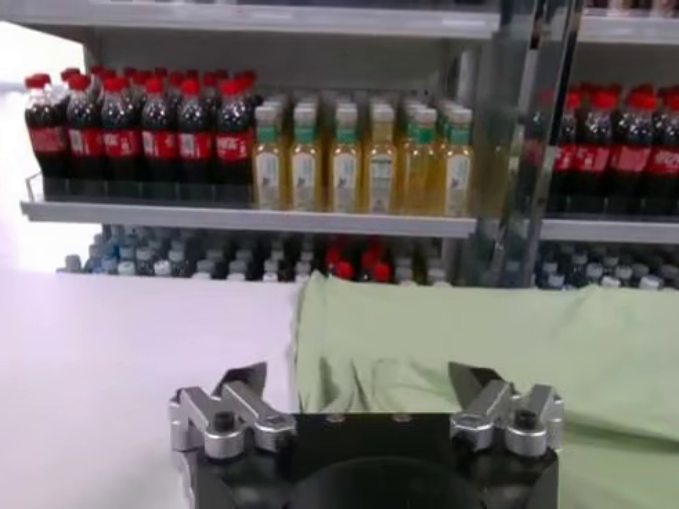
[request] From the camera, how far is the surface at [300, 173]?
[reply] 86.9 cm
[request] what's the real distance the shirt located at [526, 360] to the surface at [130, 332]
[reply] 28.9 cm
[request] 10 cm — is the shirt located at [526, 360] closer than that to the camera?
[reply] nope
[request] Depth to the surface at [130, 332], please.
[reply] 33.6 cm
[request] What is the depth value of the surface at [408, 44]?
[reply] 112.2 cm
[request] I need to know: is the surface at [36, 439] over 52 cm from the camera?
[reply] nope
